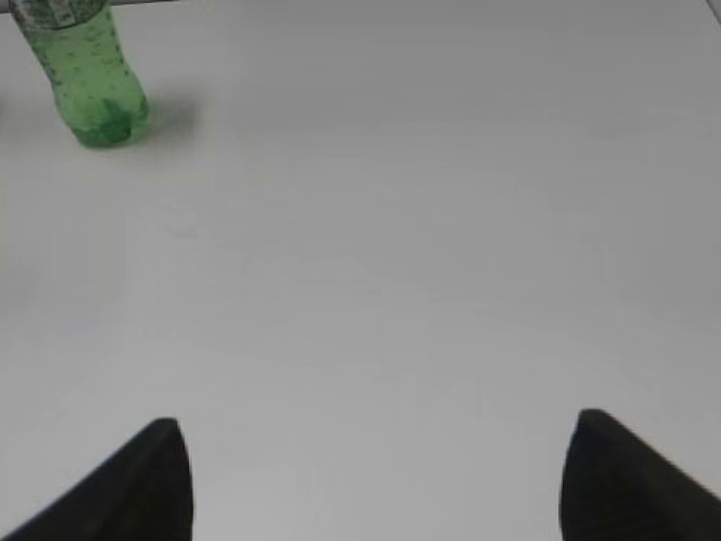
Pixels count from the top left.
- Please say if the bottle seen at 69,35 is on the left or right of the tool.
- Left
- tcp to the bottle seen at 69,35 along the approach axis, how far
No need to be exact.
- 39 cm
